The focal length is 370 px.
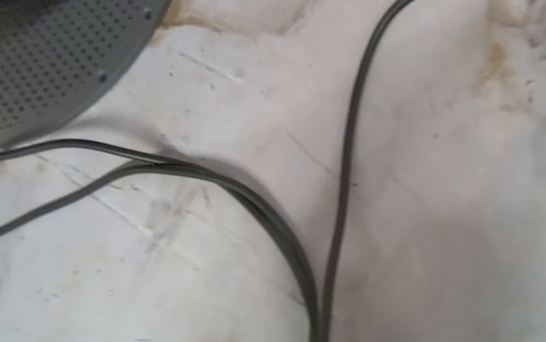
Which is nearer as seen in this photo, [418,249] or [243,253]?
[418,249]

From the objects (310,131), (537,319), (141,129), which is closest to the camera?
(537,319)

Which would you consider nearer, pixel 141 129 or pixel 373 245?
pixel 373 245

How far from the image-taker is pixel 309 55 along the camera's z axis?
13.1cm

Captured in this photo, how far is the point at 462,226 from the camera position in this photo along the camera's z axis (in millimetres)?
106

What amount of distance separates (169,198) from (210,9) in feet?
0.227

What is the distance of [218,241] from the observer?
5.45 inches

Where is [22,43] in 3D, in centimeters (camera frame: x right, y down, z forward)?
(-10.8, -5.3, 18.3)

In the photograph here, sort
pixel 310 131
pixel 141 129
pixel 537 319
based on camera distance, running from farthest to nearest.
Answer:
pixel 141 129, pixel 310 131, pixel 537 319

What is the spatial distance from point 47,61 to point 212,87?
7.9 centimetres

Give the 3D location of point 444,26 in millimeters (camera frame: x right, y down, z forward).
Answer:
(55, -44, 113)

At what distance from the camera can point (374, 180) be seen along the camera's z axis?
11.8 cm

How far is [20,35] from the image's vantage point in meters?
0.184

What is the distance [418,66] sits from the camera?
11.6 centimetres

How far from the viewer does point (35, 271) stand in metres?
0.170

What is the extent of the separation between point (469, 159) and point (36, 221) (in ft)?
0.561

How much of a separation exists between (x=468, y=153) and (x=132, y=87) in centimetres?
12.9

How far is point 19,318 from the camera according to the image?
0.562ft

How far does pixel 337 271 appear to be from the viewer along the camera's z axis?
0.120m

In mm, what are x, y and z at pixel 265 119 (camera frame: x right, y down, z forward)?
(-2, -17, 135)

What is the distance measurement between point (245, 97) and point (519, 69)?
0.091 meters

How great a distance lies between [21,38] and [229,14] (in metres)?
0.100

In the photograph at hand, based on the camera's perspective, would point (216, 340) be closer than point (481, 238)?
No
